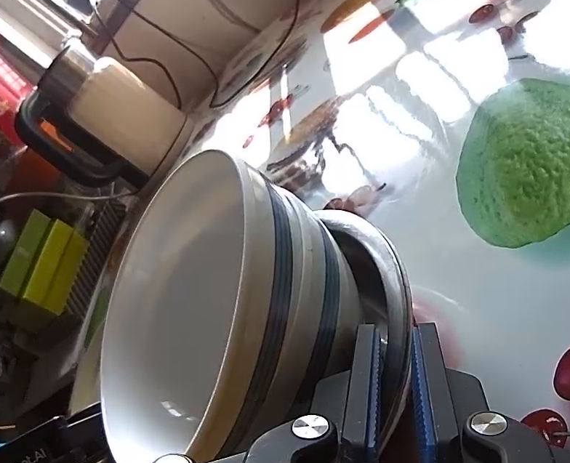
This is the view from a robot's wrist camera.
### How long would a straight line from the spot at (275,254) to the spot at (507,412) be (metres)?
About 0.088 m, straight-line.

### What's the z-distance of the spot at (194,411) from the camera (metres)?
0.148 m.

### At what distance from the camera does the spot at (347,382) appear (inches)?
Roughly 3.7 in from the viewpoint.

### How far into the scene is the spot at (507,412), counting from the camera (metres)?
That's 0.120 m.

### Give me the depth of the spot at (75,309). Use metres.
Roughly 0.634 m.

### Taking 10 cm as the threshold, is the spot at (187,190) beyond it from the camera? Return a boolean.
true

